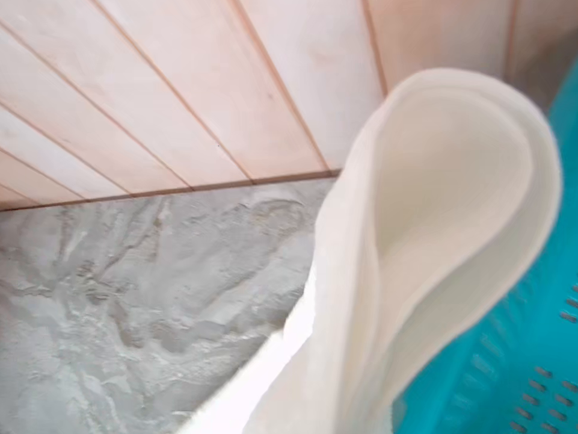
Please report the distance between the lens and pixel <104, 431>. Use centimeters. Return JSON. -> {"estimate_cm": 35.2}
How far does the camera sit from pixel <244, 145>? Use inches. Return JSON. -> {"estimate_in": 13.5}
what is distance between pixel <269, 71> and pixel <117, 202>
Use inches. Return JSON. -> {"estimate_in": 9.9}
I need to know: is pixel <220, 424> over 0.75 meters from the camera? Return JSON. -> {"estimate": false}
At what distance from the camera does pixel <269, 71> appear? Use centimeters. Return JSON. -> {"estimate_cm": 26.7}
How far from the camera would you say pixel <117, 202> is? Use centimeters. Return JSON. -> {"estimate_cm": 43.7}
